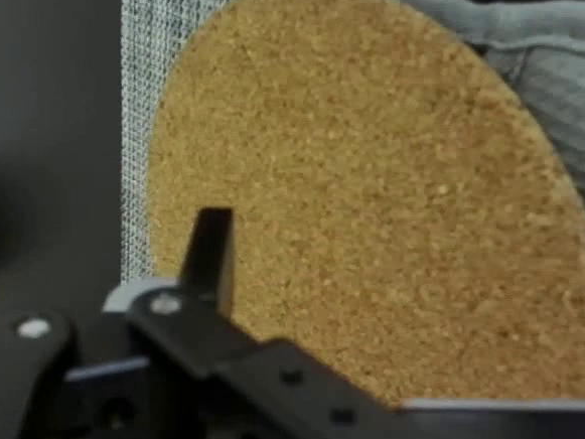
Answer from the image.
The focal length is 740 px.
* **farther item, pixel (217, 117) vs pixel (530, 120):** pixel (217, 117)
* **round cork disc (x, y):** (380, 188)
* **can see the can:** NO
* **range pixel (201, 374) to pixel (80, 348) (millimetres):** 26
